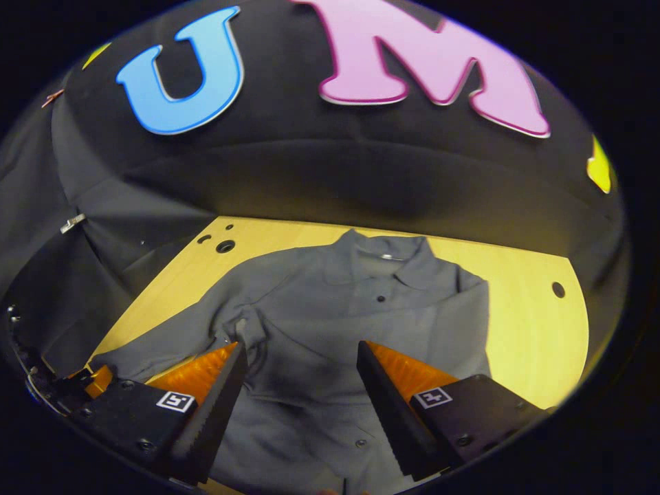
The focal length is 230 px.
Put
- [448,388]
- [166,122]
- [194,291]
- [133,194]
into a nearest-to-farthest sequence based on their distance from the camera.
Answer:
1. [448,388]
2. [166,122]
3. [194,291]
4. [133,194]

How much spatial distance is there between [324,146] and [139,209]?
640 mm

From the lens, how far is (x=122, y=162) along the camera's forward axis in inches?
15.58

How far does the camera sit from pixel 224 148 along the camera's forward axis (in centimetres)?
36.4

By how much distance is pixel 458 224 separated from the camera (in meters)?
0.432

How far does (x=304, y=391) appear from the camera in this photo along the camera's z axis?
0.234 meters

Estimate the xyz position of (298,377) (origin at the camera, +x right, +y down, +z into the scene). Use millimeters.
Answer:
(-37, 203, 254)

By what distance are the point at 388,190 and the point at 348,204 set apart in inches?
3.86

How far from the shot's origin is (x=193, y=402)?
55 mm

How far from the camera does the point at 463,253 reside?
0.446 meters

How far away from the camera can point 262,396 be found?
224 mm

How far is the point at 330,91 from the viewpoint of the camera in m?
0.242

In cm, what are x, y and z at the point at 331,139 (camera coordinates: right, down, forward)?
(0.9, -20.1, 32.6)

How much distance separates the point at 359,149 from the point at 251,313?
0.360 metres

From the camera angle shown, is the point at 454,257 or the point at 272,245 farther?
the point at 272,245

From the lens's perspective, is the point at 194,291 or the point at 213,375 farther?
the point at 194,291

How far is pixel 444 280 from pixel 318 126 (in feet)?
1.254
